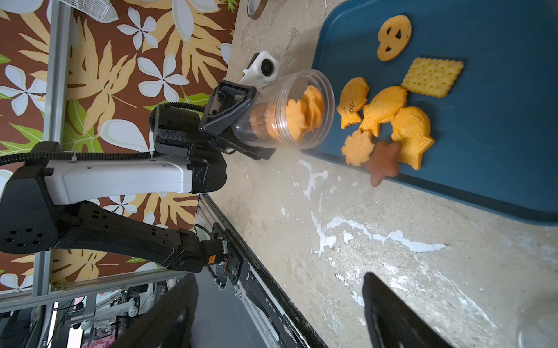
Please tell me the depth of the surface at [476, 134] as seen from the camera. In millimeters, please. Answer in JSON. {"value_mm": 177}
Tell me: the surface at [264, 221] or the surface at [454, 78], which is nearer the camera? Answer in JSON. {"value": "surface at [454, 78]"}
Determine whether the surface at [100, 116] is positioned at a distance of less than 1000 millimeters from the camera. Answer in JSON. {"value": true}
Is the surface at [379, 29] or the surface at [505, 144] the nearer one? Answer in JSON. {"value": "surface at [505, 144]"}
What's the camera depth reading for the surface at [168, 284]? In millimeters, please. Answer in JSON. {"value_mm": 1052}
